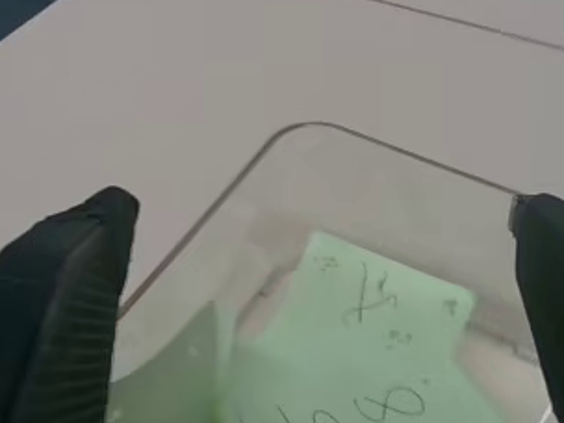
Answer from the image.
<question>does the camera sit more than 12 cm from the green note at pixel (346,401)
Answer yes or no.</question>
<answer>Yes.</answer>
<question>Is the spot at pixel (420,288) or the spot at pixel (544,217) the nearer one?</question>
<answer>The spot at pixel (544,217).</answer>
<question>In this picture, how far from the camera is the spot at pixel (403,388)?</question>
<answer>20 cm.</answer>
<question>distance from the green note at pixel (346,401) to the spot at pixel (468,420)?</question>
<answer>3 cm.</answer>
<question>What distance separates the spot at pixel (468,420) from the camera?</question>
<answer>20 cm.</answer>
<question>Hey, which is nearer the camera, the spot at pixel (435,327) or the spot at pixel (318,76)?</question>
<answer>The spot at pixel (435,327).</answer>
